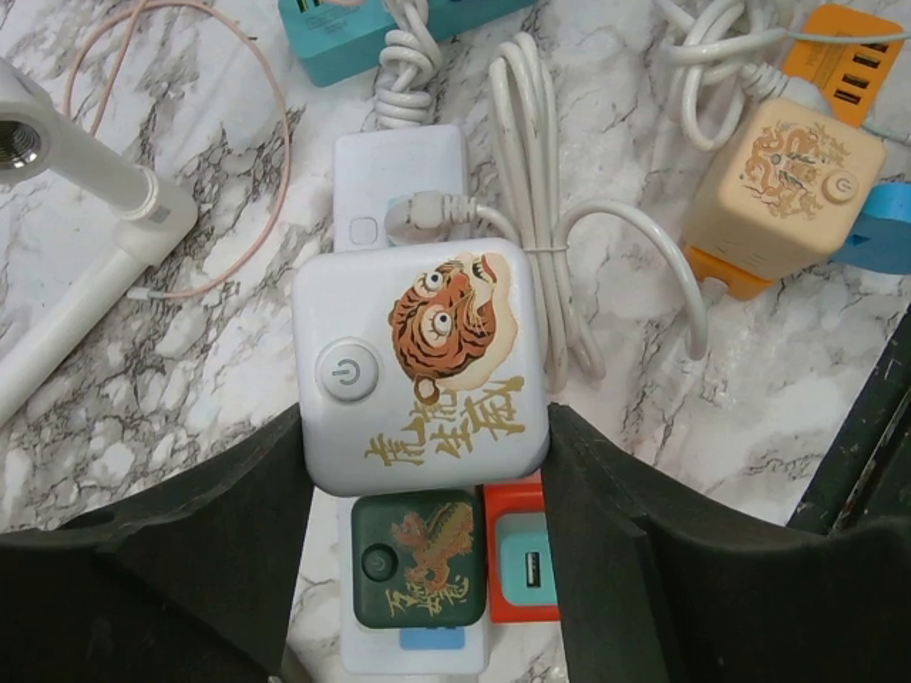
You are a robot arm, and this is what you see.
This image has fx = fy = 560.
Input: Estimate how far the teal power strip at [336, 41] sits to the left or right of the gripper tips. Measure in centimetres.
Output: Approximately 6.7 centimetres left.
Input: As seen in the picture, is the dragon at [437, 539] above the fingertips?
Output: No.
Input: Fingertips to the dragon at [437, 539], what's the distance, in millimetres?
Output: Estimated at 103 millimetres.
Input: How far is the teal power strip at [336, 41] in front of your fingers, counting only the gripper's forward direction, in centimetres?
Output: Approximately 27.4 centimetres.
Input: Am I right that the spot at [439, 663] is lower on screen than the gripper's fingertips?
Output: Yes.
